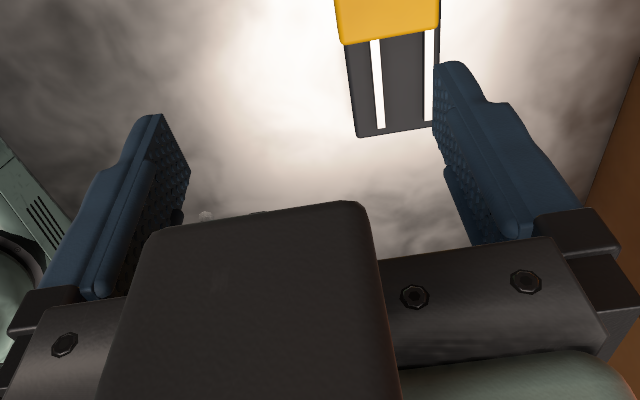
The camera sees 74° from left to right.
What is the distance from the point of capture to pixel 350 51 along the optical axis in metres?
0.26

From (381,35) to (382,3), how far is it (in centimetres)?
1.5

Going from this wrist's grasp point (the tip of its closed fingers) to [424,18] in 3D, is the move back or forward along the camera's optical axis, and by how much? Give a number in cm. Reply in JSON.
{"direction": "forward", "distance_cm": 5.0}

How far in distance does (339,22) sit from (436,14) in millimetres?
47

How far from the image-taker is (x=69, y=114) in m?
0.31

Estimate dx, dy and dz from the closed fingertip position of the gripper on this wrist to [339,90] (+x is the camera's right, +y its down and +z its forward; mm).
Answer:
(21, -50, 146)

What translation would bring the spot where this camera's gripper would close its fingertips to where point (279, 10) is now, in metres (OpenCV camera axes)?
(-0.019, -0.089, 0.107)

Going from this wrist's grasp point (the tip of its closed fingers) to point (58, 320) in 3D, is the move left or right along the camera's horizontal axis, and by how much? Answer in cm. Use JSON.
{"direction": "left", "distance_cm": 4.2}

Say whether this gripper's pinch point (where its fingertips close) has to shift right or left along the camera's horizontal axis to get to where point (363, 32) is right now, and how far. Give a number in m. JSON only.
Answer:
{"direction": "right", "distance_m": 0.028}

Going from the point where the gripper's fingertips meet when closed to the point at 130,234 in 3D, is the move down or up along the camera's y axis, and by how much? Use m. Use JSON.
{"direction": "down", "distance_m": 0.038}

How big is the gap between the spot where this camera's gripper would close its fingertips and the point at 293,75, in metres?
0.15

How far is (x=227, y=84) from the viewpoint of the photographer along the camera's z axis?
295 mm

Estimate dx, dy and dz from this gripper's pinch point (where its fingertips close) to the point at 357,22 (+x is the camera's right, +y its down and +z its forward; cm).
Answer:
(2.5, -5.8, 5.0)

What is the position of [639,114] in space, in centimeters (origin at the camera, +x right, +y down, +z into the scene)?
(22.6, -6.1, 29.9)

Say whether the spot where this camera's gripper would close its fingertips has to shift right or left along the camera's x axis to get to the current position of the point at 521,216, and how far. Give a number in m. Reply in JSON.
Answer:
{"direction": "right", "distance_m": 0.050}

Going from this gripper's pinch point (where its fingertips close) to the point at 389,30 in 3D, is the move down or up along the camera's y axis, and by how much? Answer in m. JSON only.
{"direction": "up", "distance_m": 0.055}

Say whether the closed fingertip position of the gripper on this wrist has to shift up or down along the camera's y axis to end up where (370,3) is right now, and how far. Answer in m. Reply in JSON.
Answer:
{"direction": "up", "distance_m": 0.064}

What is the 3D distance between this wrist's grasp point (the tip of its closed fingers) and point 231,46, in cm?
15.0

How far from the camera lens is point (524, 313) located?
0.06 m

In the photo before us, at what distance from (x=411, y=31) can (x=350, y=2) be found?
3.4 centimetres
